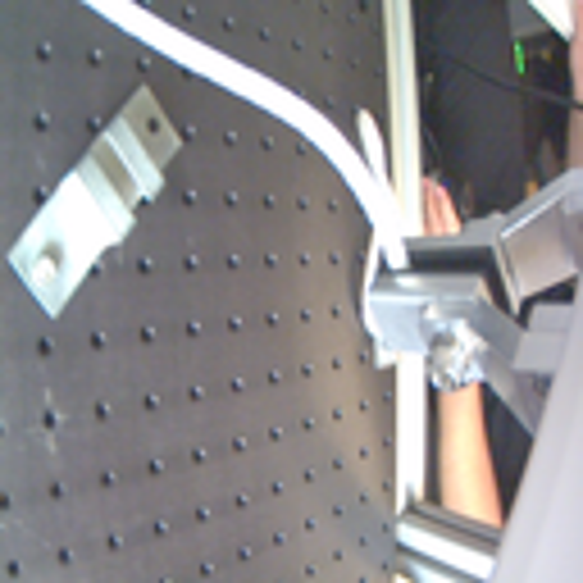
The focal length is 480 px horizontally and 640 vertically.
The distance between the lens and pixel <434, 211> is 508 millimeters.
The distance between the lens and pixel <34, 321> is 188 millimeters.
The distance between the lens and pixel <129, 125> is 209 millimeters.
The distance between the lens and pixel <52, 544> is 192 millimeters.
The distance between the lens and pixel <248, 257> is 257 millimeters.
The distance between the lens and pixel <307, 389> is 285 millimeters.
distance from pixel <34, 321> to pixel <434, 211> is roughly 424 millimeters
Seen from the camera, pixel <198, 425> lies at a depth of 239 millimeters.
